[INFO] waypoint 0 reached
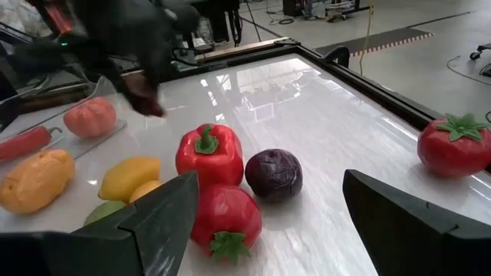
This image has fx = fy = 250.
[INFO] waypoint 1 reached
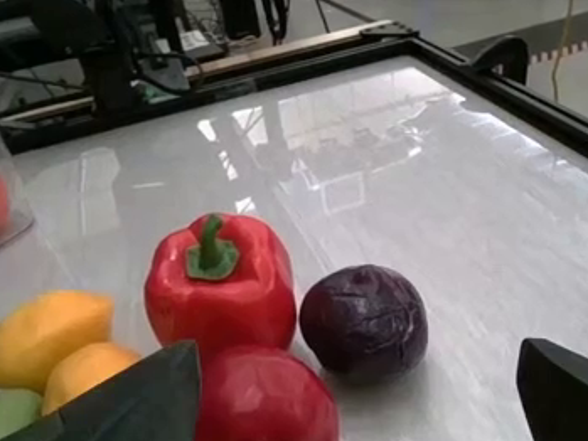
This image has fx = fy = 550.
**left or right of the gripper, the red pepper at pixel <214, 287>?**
left

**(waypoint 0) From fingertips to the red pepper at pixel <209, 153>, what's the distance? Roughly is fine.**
0.17m

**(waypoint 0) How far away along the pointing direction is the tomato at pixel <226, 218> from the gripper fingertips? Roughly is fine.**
0.08m

